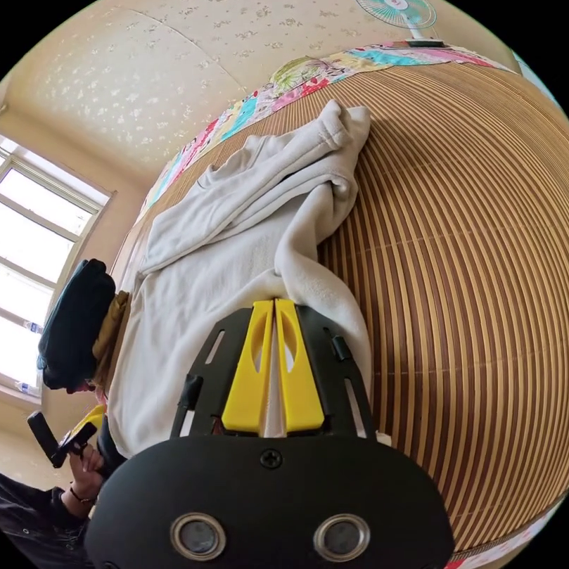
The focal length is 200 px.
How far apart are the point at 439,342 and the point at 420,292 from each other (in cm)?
3.8

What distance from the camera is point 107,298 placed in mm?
444

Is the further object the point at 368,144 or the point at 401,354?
the point at 368,144

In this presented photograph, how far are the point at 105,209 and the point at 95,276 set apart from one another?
1.51 metres

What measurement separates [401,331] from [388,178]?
159 millimetres

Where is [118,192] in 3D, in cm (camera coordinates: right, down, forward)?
(-153.8, -93.3, 136.0)

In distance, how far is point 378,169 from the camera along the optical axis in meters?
0.19

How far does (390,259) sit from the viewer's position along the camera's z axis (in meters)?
0.15

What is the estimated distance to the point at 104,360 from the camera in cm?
40.6

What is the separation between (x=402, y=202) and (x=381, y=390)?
16.2cm

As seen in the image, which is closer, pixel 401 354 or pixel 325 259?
pixel 401 354

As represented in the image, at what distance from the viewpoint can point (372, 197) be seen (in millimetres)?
183

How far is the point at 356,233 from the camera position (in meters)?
0.17

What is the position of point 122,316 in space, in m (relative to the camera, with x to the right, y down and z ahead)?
(-0.484, 0.083, 0.460)

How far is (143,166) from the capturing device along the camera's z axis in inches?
55.29

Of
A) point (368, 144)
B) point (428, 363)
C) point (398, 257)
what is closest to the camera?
point (428, 363)

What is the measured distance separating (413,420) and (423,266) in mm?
109

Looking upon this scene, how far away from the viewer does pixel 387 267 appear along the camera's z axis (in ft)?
0.48

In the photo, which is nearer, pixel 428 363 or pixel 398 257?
pixel 428 363

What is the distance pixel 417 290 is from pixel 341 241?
0.267 ft

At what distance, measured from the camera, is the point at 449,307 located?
0.11m

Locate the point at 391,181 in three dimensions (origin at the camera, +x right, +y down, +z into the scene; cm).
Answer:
(11.2, -11.0, 17.8)

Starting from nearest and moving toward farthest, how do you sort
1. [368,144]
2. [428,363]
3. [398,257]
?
[428,363], [398,257], [368,144]
